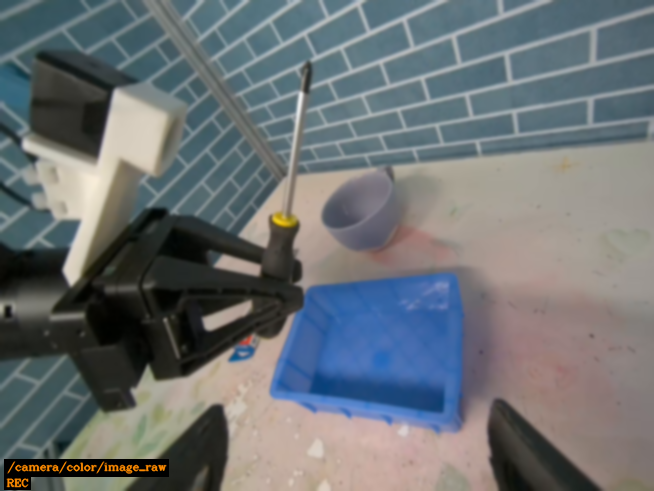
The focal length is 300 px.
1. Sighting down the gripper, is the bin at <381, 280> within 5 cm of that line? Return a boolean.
false
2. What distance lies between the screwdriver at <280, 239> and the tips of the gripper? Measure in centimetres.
11.4 cm
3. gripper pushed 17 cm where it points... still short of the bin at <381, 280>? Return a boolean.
true
